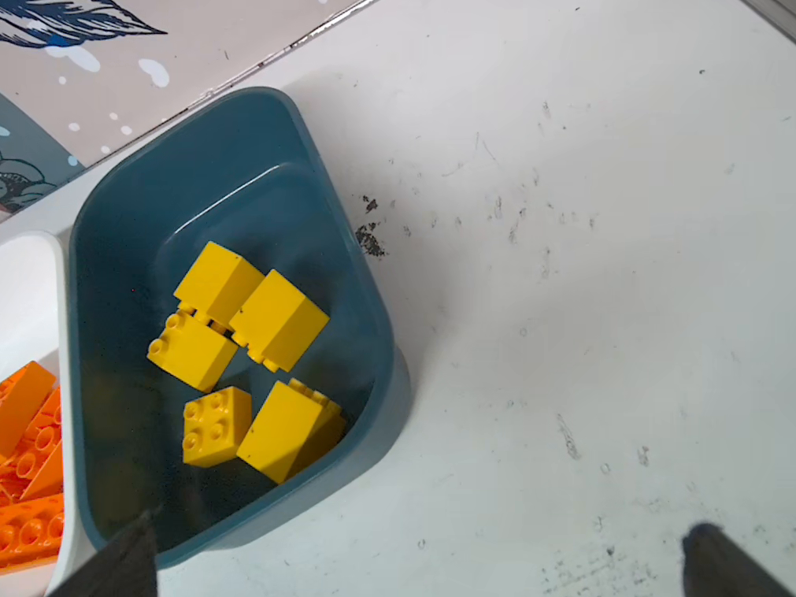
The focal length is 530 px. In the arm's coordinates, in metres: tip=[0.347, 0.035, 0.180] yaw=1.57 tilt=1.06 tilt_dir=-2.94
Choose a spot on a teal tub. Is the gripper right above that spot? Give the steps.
Teal tub: at (229, 142)
Going straight down, the gripper lands at: (548, 579)
Offset right in the picture ≈ -0.176 m
Offset up in the picture ≈ 0.247 m
Picture right, in the arm's axes = (cos(yaw), sin(yaw)) = (cos(1.57), sin(1.57)) = (0.001, 1.000)
Picture up, in the arm's axes = (-sin(yaw), cos(yaw)) = (-1.000, 0.001)
Move = offset right · picture right + offset up · picture up = -0.176 · (0.001, 1.000) + 0.247 · (-1.000, 0.001) = (-0.247, -0.176) m
Target = tip + move = (0.347, 0.035) + (-0.247, -0.176) = (0.100, -0.141) m
Length of the move = √((-0.247)² + (-0.176)²) = 0.303 m
Lined up (within 0.02 m)? 0.303 ≥ 0.02, so no
